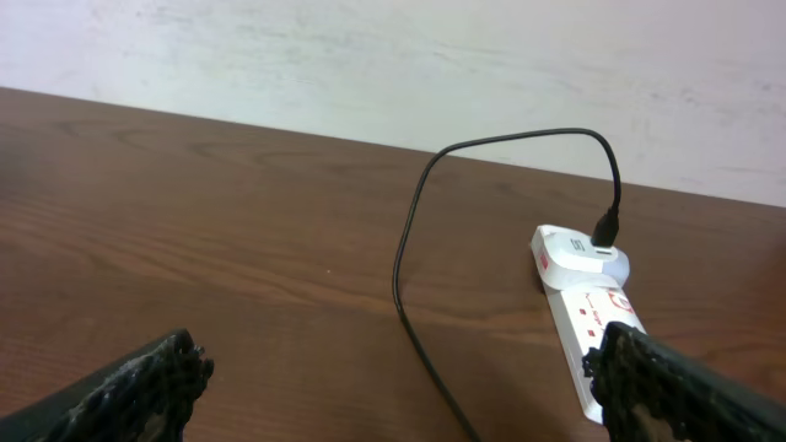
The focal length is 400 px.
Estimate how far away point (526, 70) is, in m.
0.54
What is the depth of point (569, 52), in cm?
51.9
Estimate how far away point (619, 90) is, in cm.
53.5
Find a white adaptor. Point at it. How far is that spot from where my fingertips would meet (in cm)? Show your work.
Where the fingertips would meet: at (388, 365), depth ≈ 9.5 cm
White adaptor: at (582, 269), depth ≈ 33.5 cm
Forward = object depth - fingertip depth = 33.5 - 9.5 = 24.0 cm
Right of the fingertips ≈ 16.3 cm
Down from the fingertips ≈ 0.8 cm
Distance = √(forward² + right² + down²) = √(24.0² + 16.3² + 0.8²) = 29.0 cm
